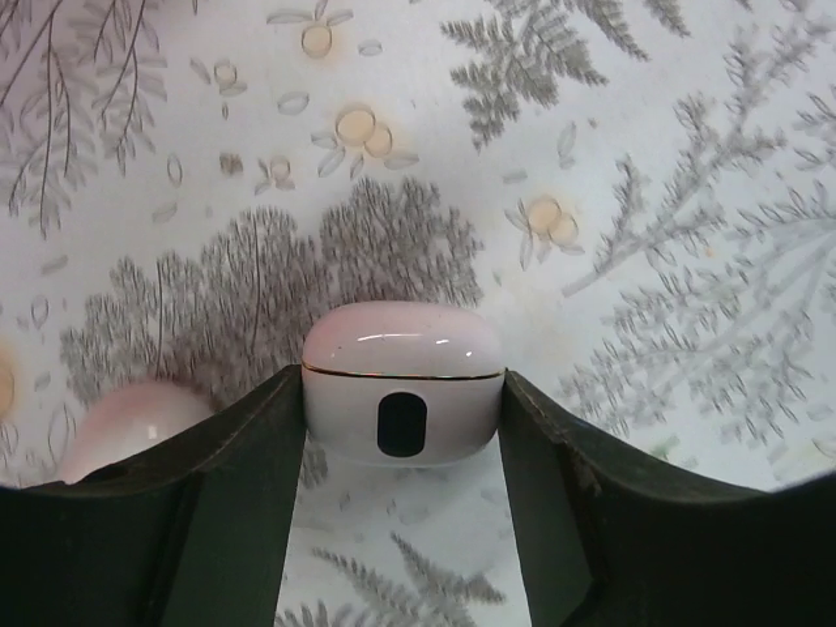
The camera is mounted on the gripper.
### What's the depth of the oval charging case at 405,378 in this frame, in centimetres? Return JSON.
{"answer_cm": 12.6}

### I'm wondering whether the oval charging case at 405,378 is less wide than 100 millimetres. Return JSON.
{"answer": true}

